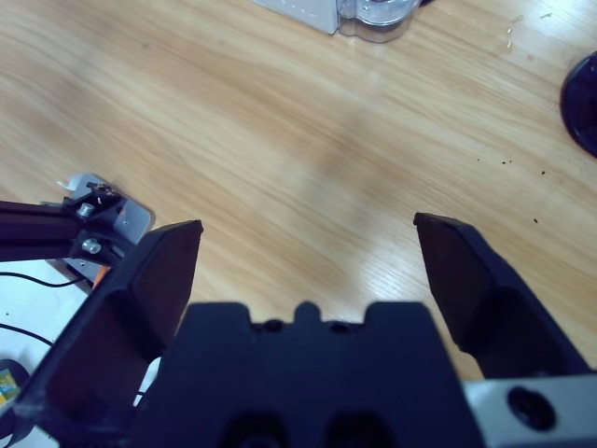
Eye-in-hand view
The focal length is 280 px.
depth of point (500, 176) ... 10.6 inches
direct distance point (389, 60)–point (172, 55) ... 9.9 inches
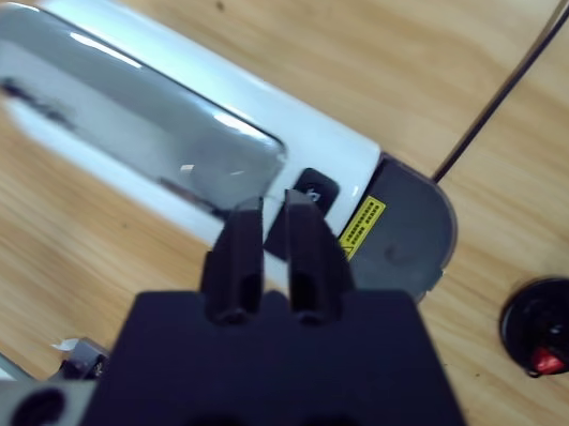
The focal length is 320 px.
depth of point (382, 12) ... 13.3 inches
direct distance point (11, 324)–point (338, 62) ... 22.1 inches
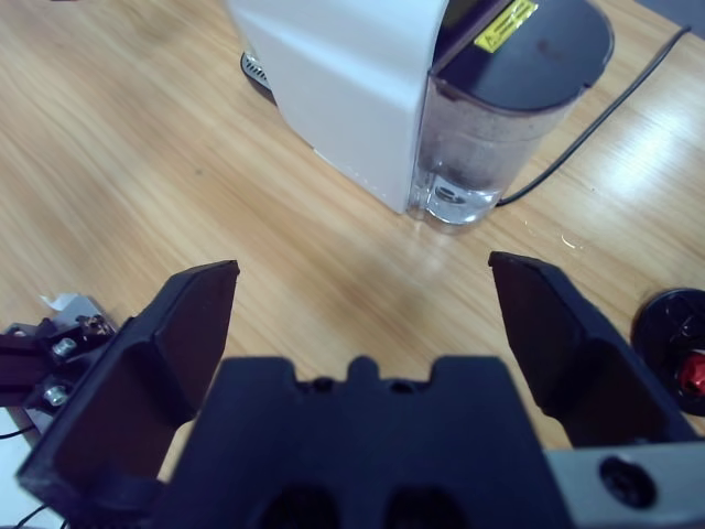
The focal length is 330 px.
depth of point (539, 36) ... 6.9 inches
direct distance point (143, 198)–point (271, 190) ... 5.6 inches
